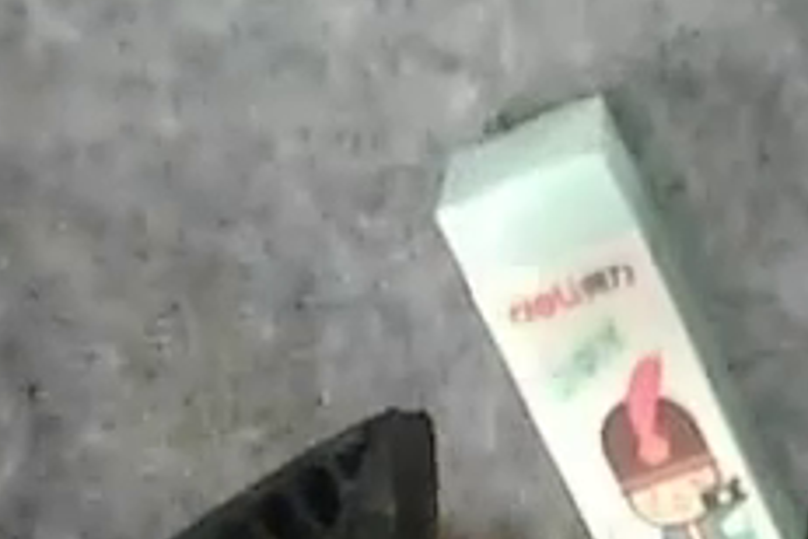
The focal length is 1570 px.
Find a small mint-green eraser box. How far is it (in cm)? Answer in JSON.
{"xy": [550, 225], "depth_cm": 13.3}
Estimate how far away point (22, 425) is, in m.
0.155
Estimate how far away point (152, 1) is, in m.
0.143
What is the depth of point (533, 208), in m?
0.133
